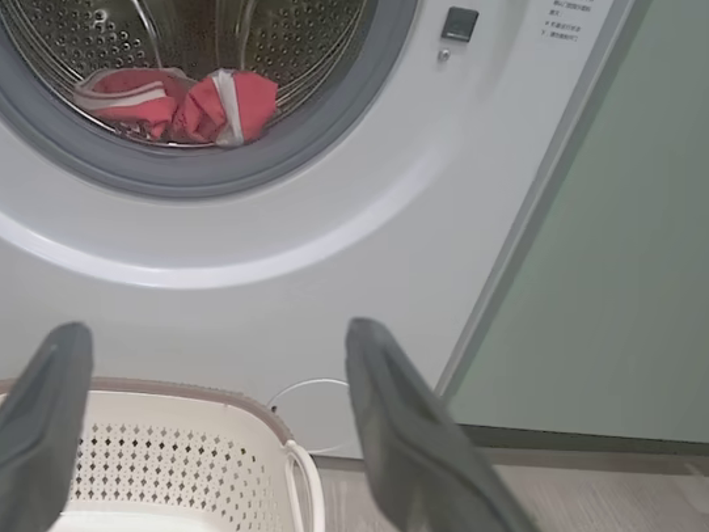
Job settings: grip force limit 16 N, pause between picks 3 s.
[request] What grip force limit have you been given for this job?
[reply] The grip force limit is 16 N.
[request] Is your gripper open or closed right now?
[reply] My gripper is open, with a wide gap between its two fingers.
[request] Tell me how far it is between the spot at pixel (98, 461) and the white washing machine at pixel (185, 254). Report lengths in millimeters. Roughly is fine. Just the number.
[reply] 229
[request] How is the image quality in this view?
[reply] The lighting is fairly dim and even, and the picture is a little soft but the main objects are easy to make out.
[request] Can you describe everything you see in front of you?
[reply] I see the front of a white washing machine with its round opening showing a metal drum, and a red and white fabric item lying inside. Below it is a cream basket with a pattern of small holes, standing near a pale green panel and a light floor. My two grey gripper fingers reach in from the bottom of the view.
